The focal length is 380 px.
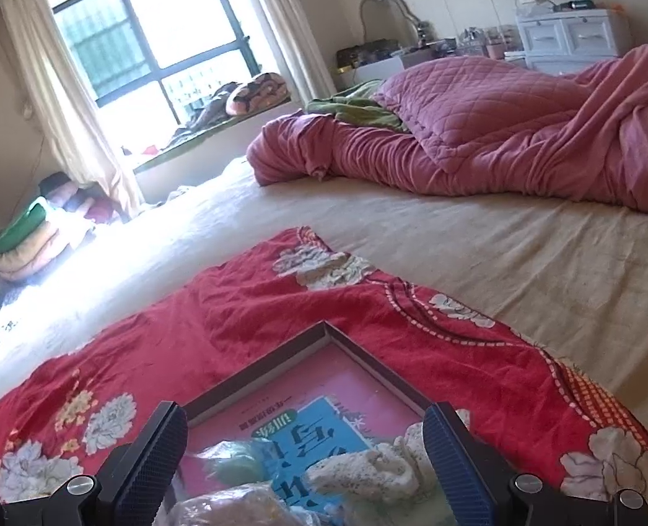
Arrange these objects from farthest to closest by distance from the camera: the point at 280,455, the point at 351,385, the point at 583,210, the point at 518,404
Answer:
1. the point at 583,210
2. the point at 351,385
3. the point at 280,455
4. the point at 518,404

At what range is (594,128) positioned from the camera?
482 mm

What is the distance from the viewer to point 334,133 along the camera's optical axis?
984 millimetres

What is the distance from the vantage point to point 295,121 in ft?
3.616

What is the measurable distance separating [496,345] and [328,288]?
23.4 cm

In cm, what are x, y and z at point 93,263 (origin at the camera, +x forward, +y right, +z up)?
(134.4, -92.5, 2.0)

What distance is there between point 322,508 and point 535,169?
551 millimetres

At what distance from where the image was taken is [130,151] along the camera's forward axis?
296.1 cm

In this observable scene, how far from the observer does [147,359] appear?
0.547 metres

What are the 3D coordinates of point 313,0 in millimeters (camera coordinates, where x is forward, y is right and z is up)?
(2824, -68, 2348)

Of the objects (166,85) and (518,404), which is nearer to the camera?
(518,404)

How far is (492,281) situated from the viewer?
0.416 meters

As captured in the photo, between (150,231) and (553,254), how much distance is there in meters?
1.337

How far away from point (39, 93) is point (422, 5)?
2.815 metres

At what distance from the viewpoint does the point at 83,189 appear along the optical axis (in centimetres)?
227.8

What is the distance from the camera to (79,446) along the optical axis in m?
0.409

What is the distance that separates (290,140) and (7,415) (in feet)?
3.231

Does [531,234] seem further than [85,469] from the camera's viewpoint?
Yes

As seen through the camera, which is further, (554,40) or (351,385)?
(554,40)

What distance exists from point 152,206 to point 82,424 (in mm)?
2220

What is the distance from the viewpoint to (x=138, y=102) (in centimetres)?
308.4

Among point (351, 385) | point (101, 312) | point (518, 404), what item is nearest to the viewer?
point (518, 404)

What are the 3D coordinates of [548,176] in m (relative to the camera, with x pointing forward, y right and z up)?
(0.513, 0.348, 0.144)
